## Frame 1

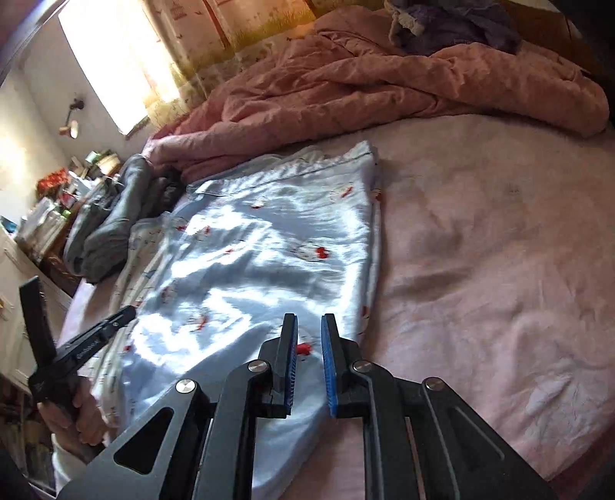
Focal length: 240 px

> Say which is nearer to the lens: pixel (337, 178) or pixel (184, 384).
Pixel (184, 384), I think.
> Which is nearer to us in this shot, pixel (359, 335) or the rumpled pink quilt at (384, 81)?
Should be pixel (359, 335).
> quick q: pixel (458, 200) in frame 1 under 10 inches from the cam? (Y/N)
Y
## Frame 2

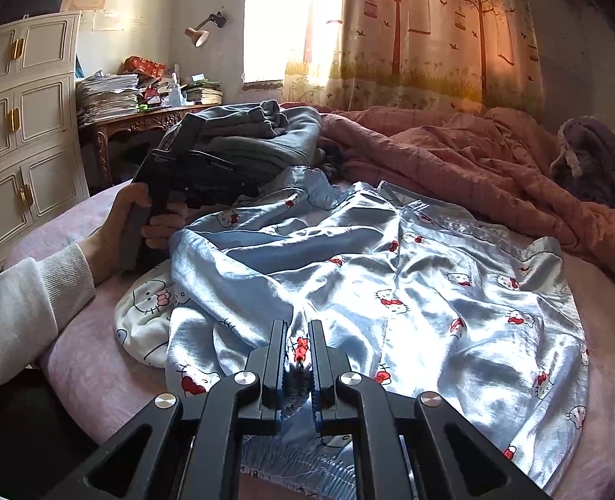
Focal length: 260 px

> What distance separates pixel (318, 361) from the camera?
Roughly 3.5 inches.
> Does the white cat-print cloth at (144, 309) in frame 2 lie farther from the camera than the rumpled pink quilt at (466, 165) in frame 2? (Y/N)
N
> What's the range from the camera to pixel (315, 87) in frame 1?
Roughly 15.4 inches from the viewpoint.
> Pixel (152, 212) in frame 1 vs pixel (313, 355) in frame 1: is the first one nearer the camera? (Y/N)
N
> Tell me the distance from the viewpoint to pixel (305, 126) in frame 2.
The depth is 18.3 inches.
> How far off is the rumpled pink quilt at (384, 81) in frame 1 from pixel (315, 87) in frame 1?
Somewhere around 5.6 inches.
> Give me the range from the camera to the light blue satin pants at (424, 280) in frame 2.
It's about 9.7 inches away.
